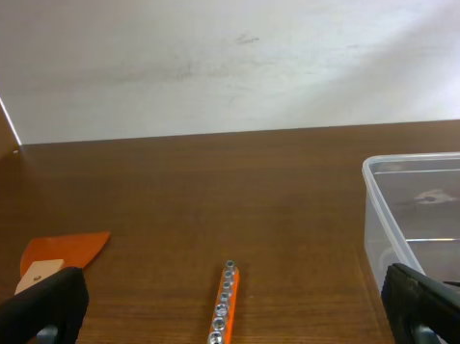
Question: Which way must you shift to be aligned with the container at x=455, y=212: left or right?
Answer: right

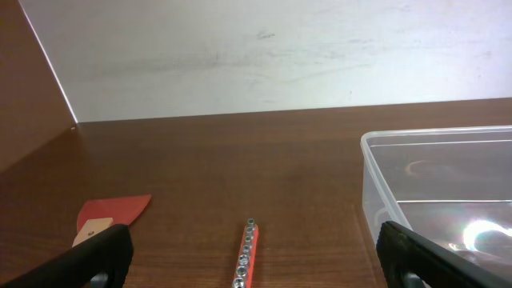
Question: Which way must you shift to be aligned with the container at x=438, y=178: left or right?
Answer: right

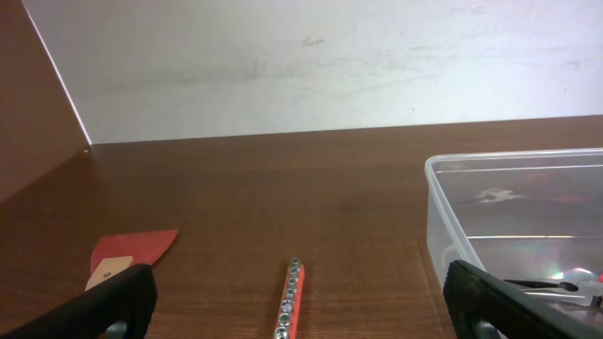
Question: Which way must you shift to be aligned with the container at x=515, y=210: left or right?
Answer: right

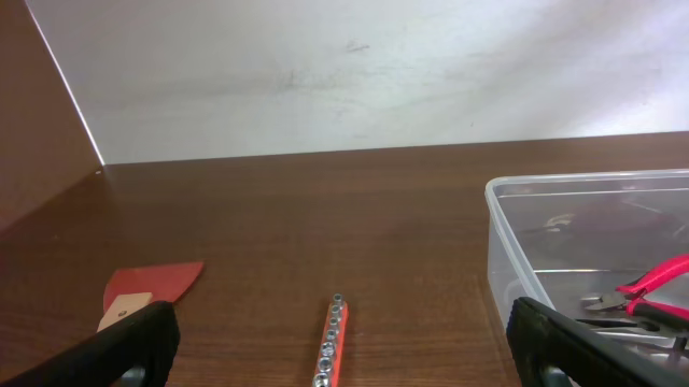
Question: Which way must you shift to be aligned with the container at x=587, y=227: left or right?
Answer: right

